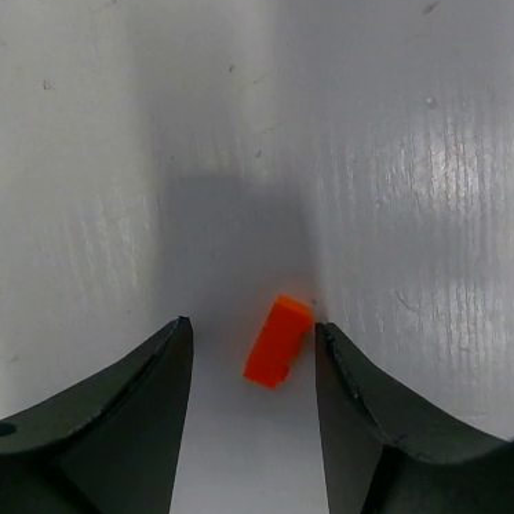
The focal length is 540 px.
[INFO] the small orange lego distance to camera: 5.8 inches.
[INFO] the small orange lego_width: 0.5 inches.
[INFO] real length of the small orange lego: 1.0 inches.
